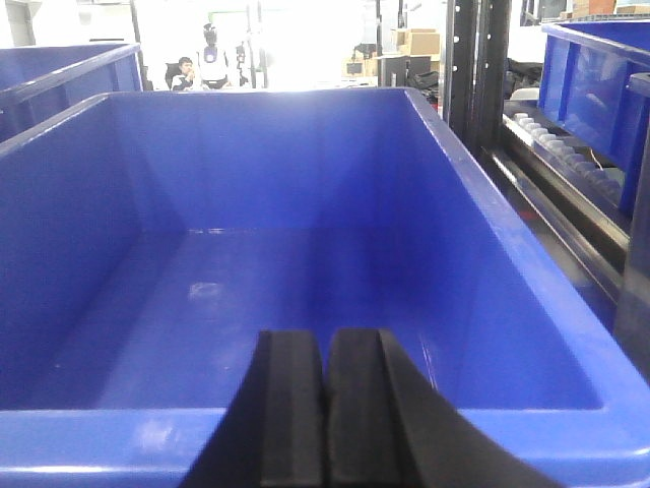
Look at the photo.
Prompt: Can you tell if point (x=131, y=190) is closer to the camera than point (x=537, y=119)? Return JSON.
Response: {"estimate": true}

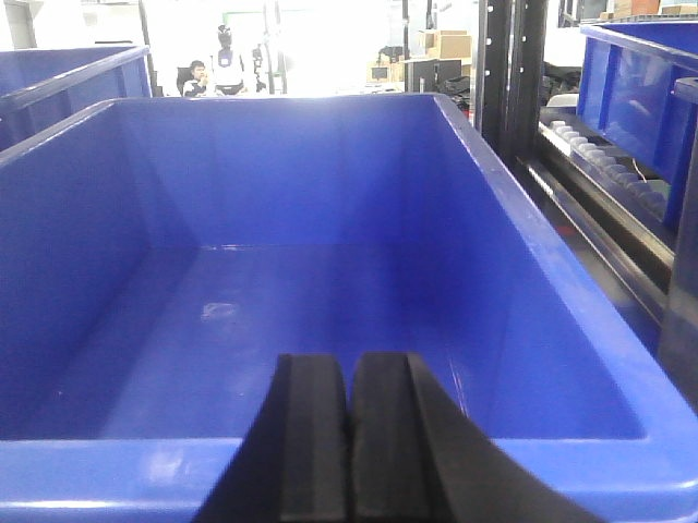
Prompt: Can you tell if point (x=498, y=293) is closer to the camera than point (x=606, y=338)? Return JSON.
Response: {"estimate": false}

